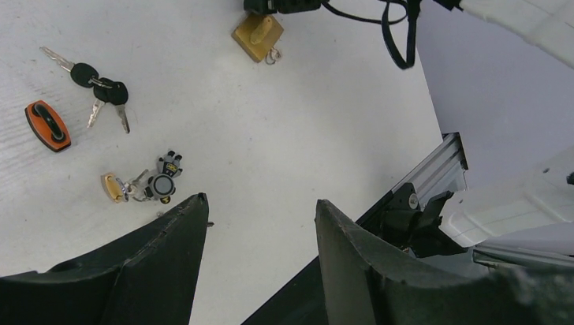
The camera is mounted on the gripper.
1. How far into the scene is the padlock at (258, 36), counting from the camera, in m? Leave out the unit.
0.444
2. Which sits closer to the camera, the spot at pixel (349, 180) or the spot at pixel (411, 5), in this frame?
spot at pixel (411, 5)
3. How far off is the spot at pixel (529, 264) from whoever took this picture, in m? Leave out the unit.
0.783
